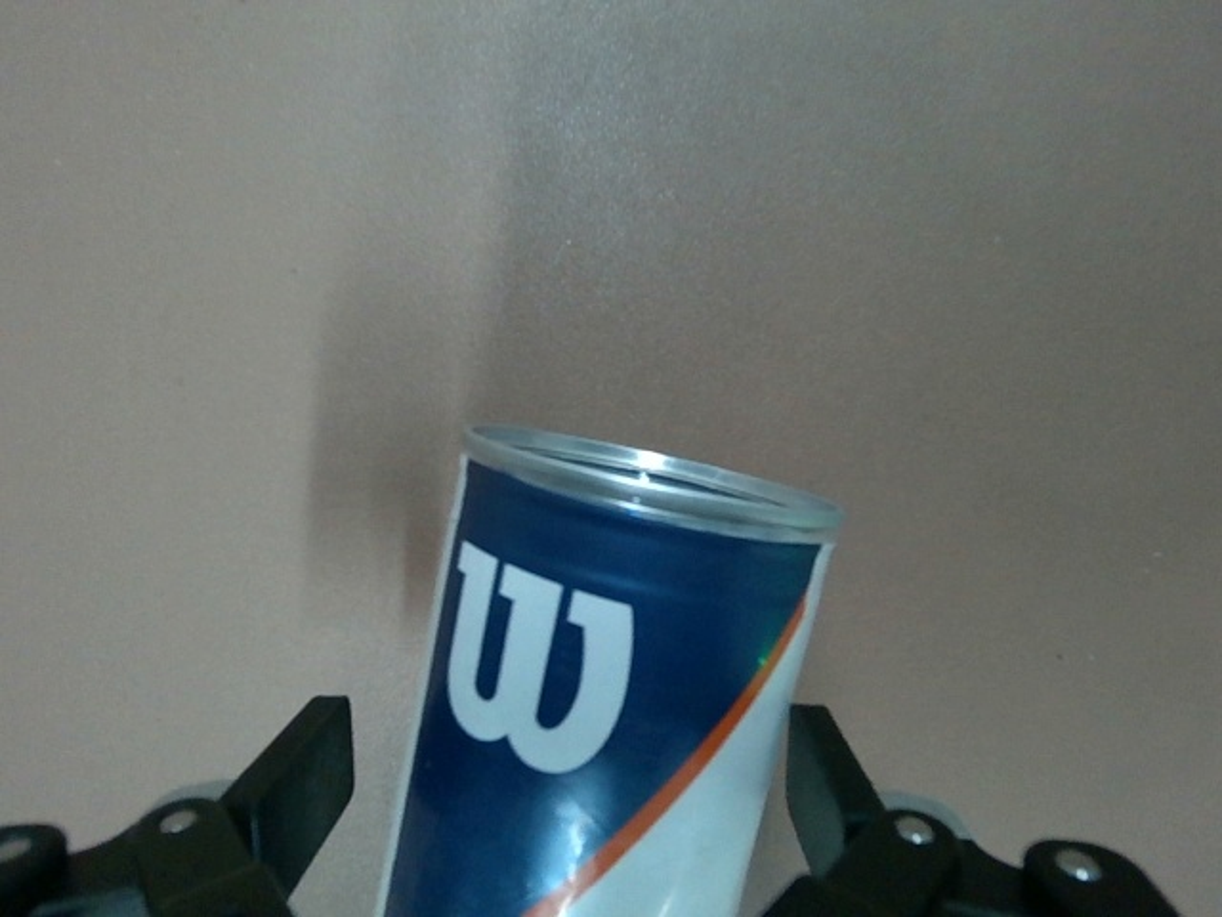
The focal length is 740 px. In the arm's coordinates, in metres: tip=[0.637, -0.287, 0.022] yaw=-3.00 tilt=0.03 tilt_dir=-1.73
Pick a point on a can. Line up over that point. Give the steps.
Can: at (625, 606)
Going straight down, the gripper lands at: (570, 746)
Offset right in the image ≈ 0.012 m
Offset up in the image ≈ 0.043 m
Image right, in the arm's axes = (cos(yaw), sin(yaw)) = (cos(-3.00), sin(-3.00)) = (-0.990, -0.141)
Image up, in the arm's axes = (-sin(yaw), cos(yaw)) = (0.141, -0.990)
Move = offset right × image right + offset up × image up = 0.012 × (-0.990, -0.141) + 0.043 × (0.141, -0.990) = (-0.006, -0.044) m
New position = tip + move = (0.637, -0.287) + (-0.006, -0.044) = (0.631, -0.331) m
Distance to move = √((-0.006)² + (-0.044)²) = 0.044 m
Lined up before the move (within 0.02 m)? 0.044 ≥ 0.02, so no
